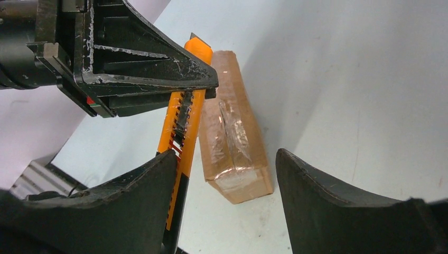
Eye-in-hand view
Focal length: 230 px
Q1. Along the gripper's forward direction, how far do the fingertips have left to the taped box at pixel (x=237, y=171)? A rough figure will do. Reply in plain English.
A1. Only counting the approach direction, the taped box at pixel (x=237, y=171) is forward of the fingertip plane by 2 in.

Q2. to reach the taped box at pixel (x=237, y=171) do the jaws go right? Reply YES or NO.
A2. YES.

